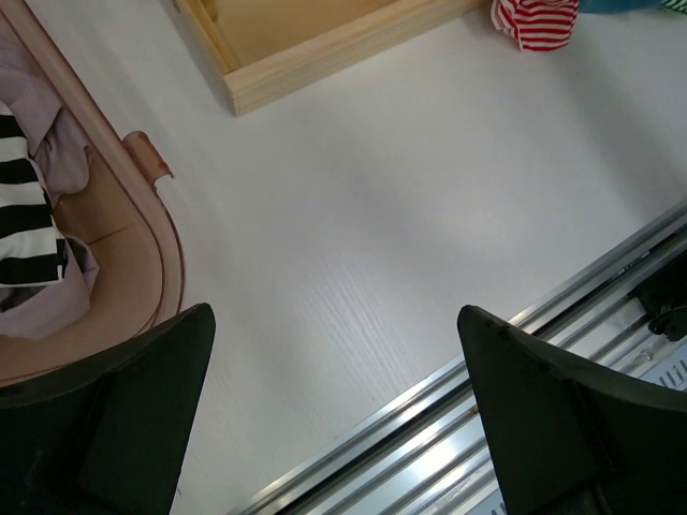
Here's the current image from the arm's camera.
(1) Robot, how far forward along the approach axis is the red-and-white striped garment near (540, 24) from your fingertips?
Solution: About 0.396 meters, forward only.
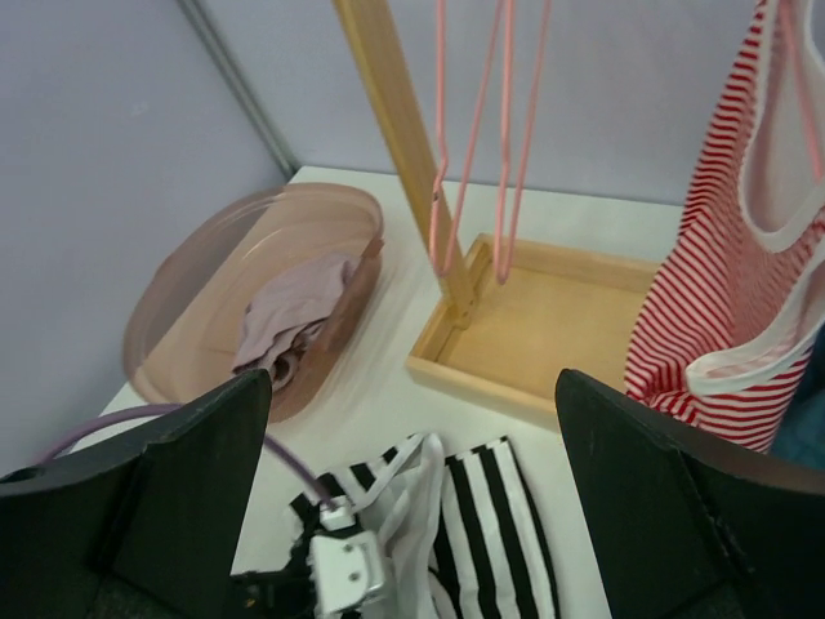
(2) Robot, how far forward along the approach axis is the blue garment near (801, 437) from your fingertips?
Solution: About 0.085 meters, forward only.
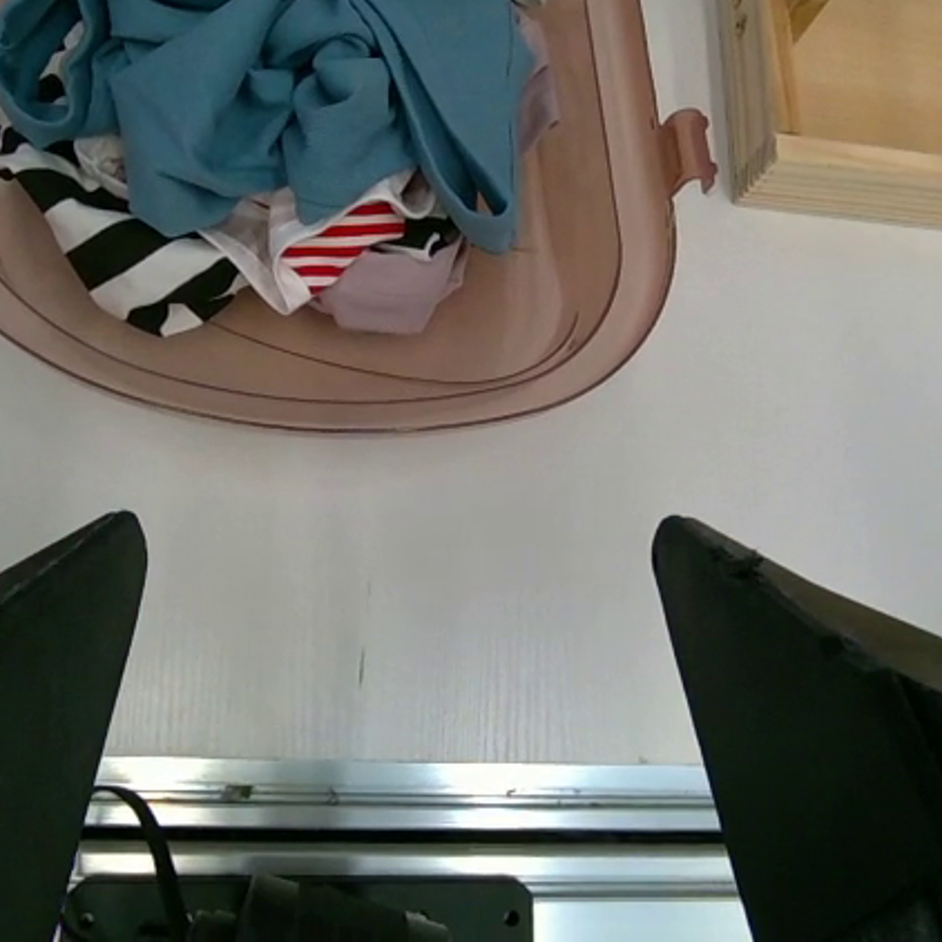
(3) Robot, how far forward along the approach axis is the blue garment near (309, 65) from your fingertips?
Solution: About 0.264 meters, forward only.
